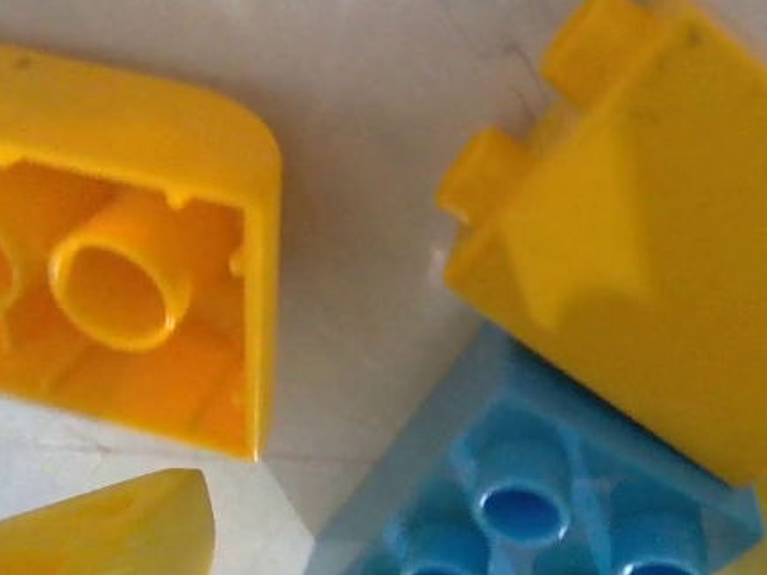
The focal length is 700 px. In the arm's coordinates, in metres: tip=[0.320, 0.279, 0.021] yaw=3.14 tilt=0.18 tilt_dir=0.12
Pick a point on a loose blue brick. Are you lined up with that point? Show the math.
Loose blue brick: at (520, 540)
Spot straight below the gripper: (442, 502)
Offset right in the image ≈ 0.011 m
Offset up in the image ≈ 0.017 m (measured parallel to the ground, though from here the point appears below the landing spot)
Image right, in the arm's axes = (cos(yaw), sin(yaw)) = (cos(3.14), sin(3.14)) = (-1.000, 0.002)
Image up, in the arm's axes = (-sin(yaw), cos(yaw)) = (-0.002, -1.000)
Move = offset right × image right + offset up × image up = 0.011 × (-1.000, 0.002) + 0.017 × (-0.002, -1.000) = (-0.011, -0.017) m
New position = tip + move = (0.320, 0.279) + (-0.011, -0.017) = (0.309, 0.262) m
Distance to move = √((-0.011)² + (-0.017)²) = 0.02025 m
Lined up (within 0.02 m)? 0.02025 ≥ 0.02, so no
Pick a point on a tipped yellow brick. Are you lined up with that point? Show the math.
Tipped yellow brick: at (725, 310)
Spot straight below the gripper: (442, 502)
Offset right in the image ≈ 0.027 m
Offset up in the image ≈ 0.040 m
Image right, in the arm's axes = (cos(yaw), sin(yaw)) = (cos(3.14), sin(3.14)) = (-1.000, 0.002)
Image up, in the arm's axes = (-sin(yaw), cos(yaw)) = (-0.002, -1.000)
Move = offset right × image right + offset up × image up = 0.027 × (-1.000, 0.002) + 0.040 × (-0.002, -1.000) = (-0.027, -0.040) m
New position = tip + move = (0.320, 0.279) + (-0.027, -0.040) = (0.293, 0.239) m
Distance to move = √((-0.027)² + (-0.040)²) = 0.048 m
Lined up (within 0.02 m)? 0.048 ≥ 0.02, so no
